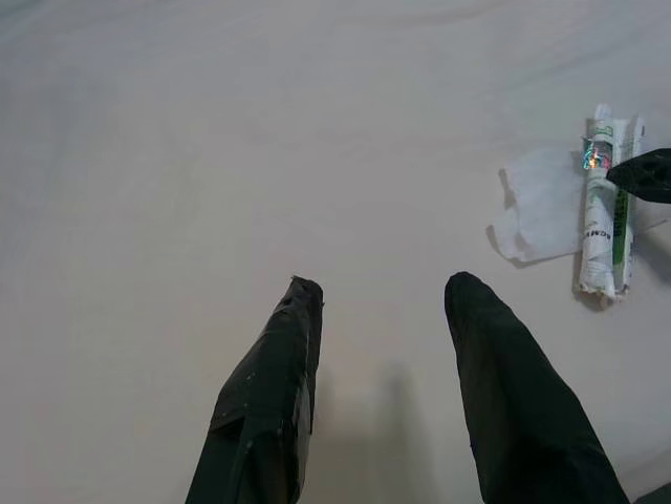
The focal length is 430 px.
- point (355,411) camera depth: 23.2 cm
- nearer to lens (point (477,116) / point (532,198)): point (532,198)
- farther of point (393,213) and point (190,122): point (190,122)
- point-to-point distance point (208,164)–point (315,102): 10.8 cm
